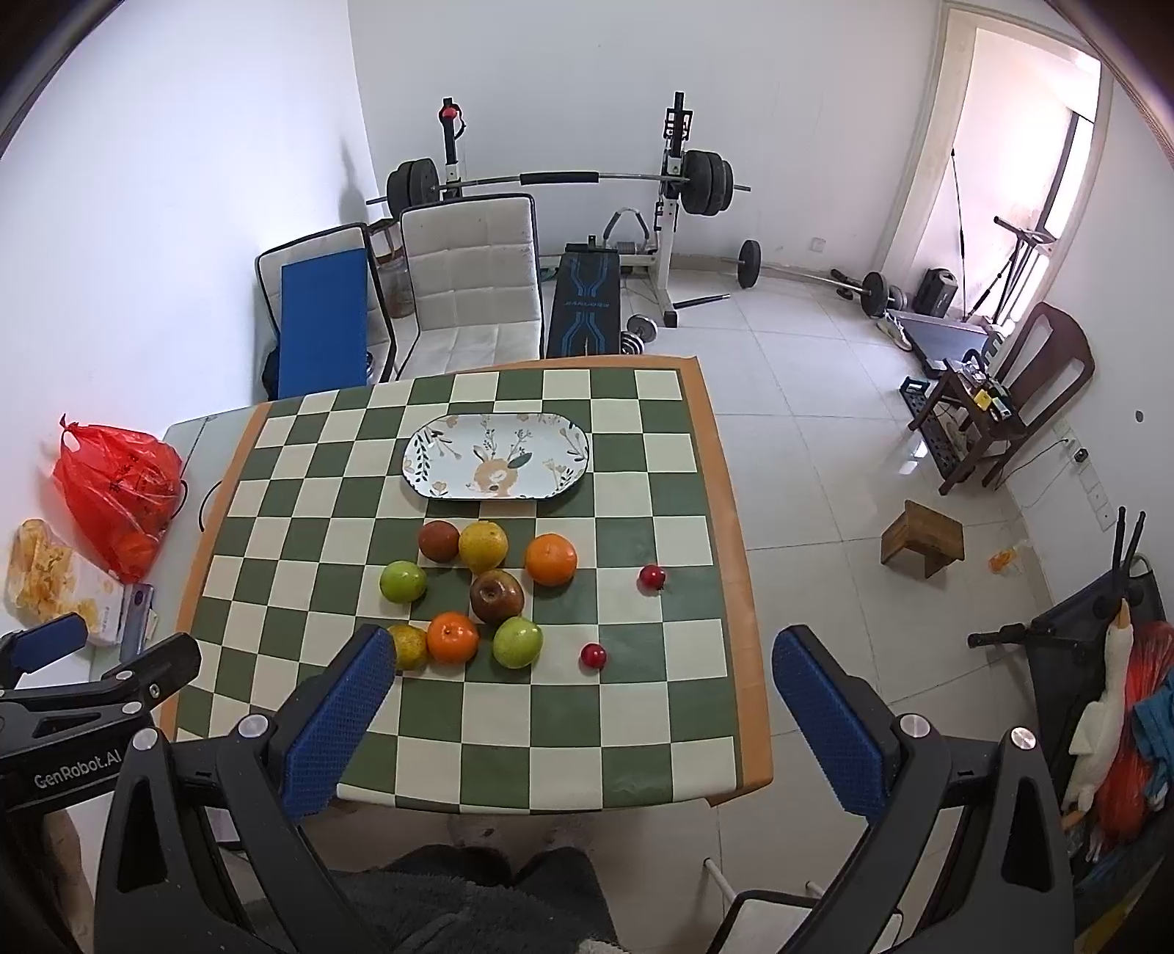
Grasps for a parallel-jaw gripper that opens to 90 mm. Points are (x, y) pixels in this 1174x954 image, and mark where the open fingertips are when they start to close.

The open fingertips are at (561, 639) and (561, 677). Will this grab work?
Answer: No

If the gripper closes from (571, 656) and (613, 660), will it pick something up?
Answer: Yes

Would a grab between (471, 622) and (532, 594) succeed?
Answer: Yes

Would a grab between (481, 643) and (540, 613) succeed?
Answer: Yes

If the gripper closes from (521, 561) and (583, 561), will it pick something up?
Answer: Yes

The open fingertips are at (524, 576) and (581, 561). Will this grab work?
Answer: Yes

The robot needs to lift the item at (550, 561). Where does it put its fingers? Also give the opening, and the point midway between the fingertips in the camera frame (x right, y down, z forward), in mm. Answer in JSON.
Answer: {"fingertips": [[519, 569], [584, 561]], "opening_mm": 84, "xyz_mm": [-41, 86, 572]}

